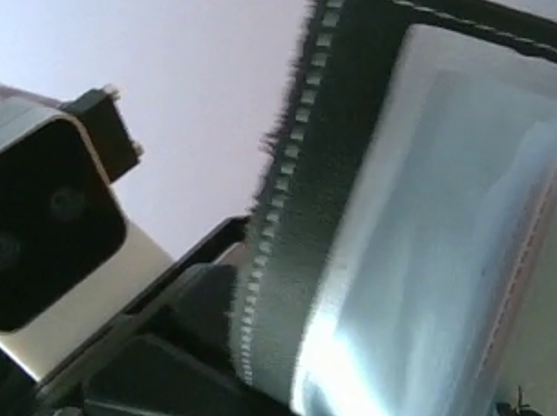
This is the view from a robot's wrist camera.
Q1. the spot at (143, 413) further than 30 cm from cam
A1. no

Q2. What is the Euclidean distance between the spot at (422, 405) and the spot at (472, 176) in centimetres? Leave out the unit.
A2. 3.2

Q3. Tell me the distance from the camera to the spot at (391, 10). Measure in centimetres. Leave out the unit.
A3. 9.8

